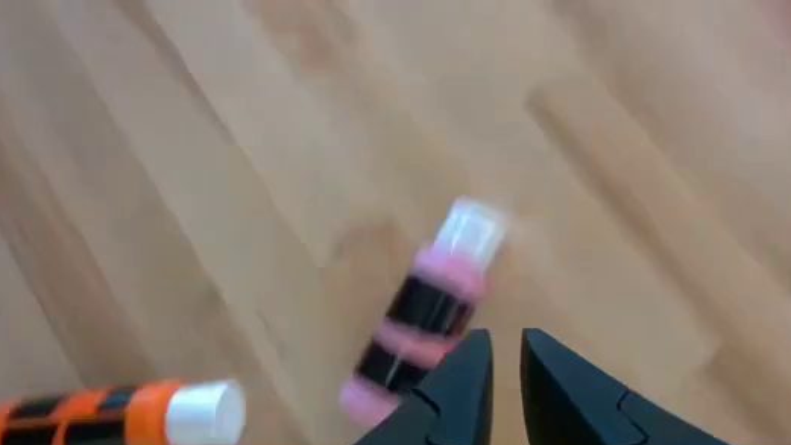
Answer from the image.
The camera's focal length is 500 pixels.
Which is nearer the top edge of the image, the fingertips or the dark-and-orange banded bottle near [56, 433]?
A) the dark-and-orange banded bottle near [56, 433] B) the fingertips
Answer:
B)
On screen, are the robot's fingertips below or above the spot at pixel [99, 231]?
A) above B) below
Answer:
B)
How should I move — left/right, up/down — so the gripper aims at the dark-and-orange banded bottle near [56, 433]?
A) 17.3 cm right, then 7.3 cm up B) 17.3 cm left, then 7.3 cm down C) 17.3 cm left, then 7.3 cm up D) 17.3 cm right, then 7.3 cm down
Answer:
B)
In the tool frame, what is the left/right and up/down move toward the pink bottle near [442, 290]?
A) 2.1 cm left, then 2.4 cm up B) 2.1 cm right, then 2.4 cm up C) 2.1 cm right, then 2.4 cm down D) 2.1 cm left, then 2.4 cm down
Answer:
D)
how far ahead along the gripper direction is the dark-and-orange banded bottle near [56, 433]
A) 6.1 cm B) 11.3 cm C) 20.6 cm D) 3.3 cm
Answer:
A)
